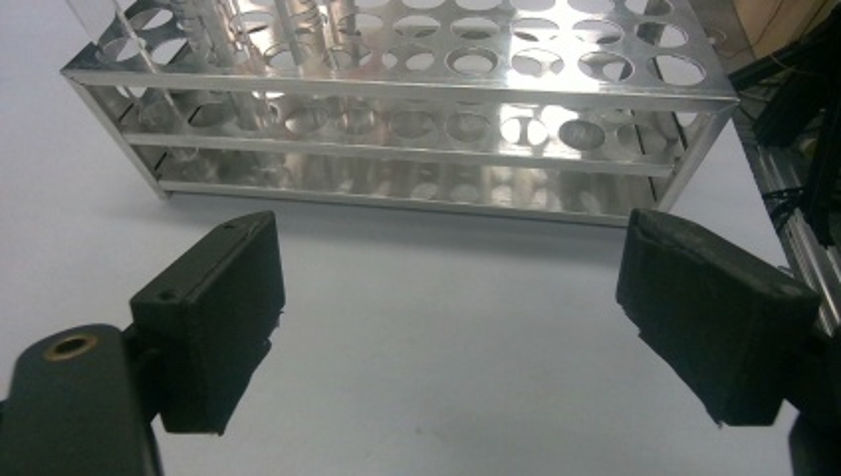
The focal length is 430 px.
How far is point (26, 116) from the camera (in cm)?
27.1
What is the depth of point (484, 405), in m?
0.153
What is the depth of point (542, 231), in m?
0.201
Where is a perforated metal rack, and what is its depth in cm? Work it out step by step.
Position in the image: (562, 74)
Endpoints: (94, 112), (730, 112)
Size in pixels = 730 - 94 = 636 px
True size ≈ 24.2 cm
Depth = focal length · true size / size in pixels = 430 · 24.2 / 636 = 16.4 cm
